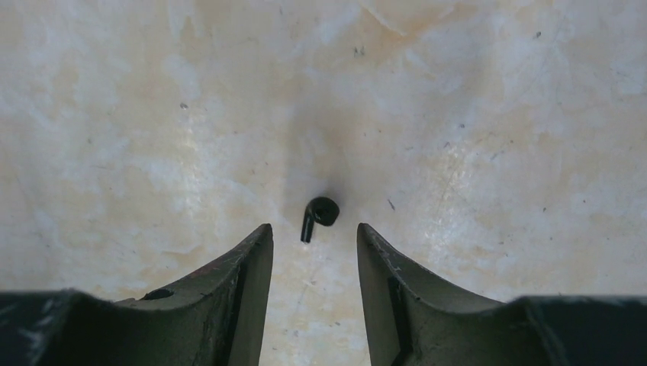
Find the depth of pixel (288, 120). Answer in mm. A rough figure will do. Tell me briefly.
It's about 181mm away.
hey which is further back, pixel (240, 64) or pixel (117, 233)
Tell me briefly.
Pixel (117, 233) is more distant.
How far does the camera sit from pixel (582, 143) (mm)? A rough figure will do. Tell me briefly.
About 170mm.
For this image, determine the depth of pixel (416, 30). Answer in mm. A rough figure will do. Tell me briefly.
The camera is 165mm from pixel (416, 30).
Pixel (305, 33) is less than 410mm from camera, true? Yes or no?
Yes
